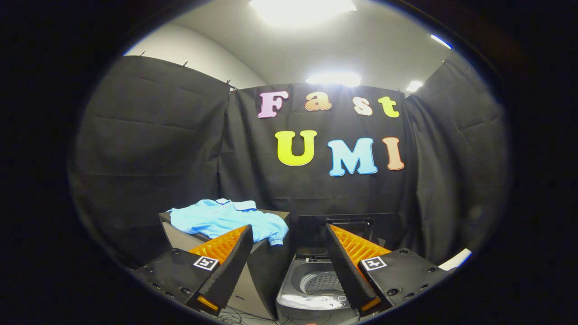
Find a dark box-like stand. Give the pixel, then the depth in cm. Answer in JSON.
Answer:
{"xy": [262, 266], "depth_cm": 26.6}

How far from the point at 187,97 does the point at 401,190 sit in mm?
1850

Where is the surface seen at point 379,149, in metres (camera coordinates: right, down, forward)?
(0.647, -0.169, 0.961)

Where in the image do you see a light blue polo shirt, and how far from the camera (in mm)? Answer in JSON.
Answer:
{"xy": [226, 218], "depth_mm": 345}

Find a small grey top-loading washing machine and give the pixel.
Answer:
[311,289]

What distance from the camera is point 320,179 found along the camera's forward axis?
1047 millimetres

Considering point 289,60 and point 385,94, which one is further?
point 289,60

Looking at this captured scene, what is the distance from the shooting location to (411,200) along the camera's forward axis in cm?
83.4

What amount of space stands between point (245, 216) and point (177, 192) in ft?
2.48

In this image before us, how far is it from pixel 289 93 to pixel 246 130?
22.03 inches

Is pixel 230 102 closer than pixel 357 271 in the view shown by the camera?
No

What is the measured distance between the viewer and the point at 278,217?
0.40 m

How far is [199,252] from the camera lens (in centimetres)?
7.7

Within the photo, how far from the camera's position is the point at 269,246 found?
1.020ft

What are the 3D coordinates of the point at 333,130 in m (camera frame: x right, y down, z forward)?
(0.312, -0.339, 1.066)

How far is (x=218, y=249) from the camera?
0.09 m

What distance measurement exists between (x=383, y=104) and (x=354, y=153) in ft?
2.05

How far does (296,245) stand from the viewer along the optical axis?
1.625 feet

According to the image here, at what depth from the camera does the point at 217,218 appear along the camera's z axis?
1.087 feet

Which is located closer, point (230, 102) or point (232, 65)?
point (230, 102)
